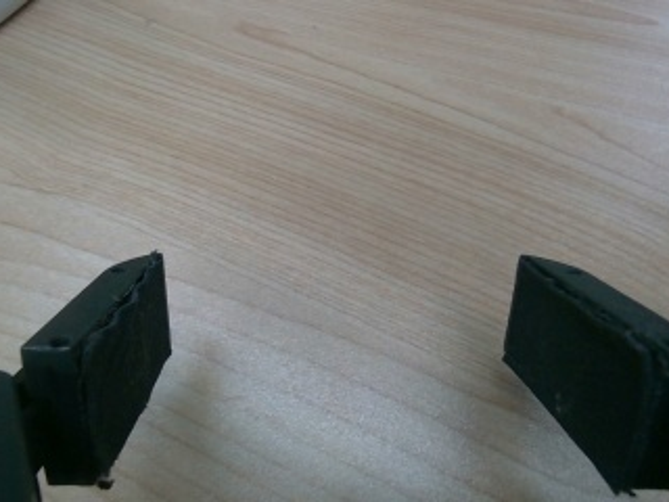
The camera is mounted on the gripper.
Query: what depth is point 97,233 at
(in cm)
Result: 12.7
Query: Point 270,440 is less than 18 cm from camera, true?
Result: Yes
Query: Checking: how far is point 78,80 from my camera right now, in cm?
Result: 15.7
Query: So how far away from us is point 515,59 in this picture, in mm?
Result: 165
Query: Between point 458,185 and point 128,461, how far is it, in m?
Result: 0.114
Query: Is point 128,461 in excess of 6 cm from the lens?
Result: Yes
